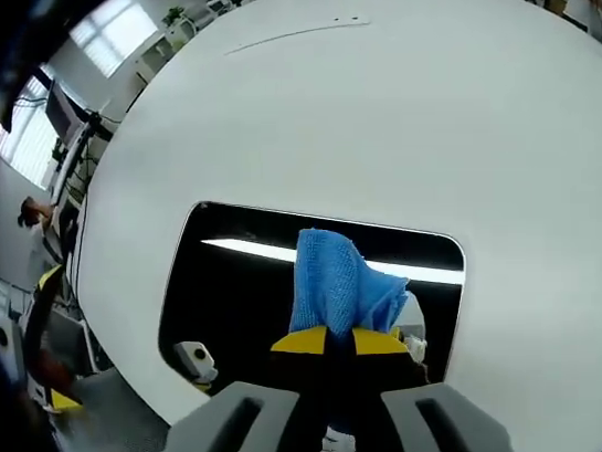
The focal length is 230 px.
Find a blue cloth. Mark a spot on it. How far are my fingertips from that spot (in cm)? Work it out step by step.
Where the fingertips would meet: at (345, 319), depth ≈ 12.8 cm
Blue cloth: at (341, 295), depth ≈ 10.8 cm
Forward = object depth - fingertip depth = 10.8 - 12.8 = -2.0 cm
Right of the fingertips ≈ -0.4 cm
Down from the fingertips ≈ -2.1 cm
Total distance = sqrt(forward^2 + right^2 + down^2) = sqrt((-2.0)^2 + (-0.4)^2 + (-2.1)^2) = 2.9 cm
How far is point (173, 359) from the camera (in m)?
0.148
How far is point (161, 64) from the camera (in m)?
2.493
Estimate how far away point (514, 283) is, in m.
0.114
